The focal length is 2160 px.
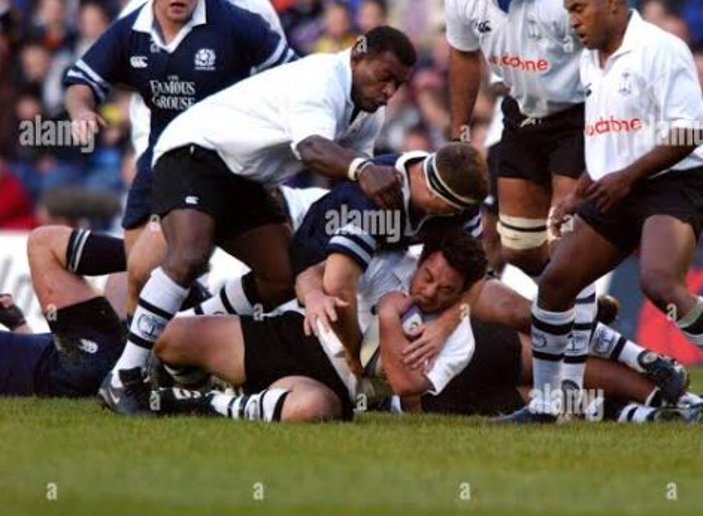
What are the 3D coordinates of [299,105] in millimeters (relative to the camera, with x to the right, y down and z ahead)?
(-254, -743, 10485)

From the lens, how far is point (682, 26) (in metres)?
18.0

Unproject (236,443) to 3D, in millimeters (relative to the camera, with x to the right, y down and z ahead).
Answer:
(-514, 831, 9660)

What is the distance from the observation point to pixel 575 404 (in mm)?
11339

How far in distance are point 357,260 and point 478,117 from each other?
8.01 m

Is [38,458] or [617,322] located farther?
[617,322]

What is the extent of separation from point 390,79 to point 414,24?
9130 millimetres

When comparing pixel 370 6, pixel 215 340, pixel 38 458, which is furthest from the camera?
pixel 370 6

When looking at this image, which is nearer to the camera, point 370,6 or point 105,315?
point 105,315

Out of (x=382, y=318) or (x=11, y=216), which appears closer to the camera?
(x=382, y=318)

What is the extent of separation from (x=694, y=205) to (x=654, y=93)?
590 mm

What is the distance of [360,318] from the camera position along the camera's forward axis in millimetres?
10828

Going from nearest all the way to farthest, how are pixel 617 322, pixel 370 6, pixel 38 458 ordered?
pixel 38 458, pixel 617 322, pixel 370 6

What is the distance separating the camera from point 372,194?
10062mm

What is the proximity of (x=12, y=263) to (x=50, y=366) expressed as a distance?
575 centimetres

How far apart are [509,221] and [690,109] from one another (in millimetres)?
2089

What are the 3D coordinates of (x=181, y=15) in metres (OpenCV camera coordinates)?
(-0.93, -1.33, 11.81)

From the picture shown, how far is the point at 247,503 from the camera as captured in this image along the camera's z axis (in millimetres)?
8206

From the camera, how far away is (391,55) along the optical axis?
1053cm

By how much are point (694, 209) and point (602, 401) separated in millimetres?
1409

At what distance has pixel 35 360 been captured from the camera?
39.4 feet

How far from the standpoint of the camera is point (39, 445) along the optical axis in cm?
957

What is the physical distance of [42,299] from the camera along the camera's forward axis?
12.1 m
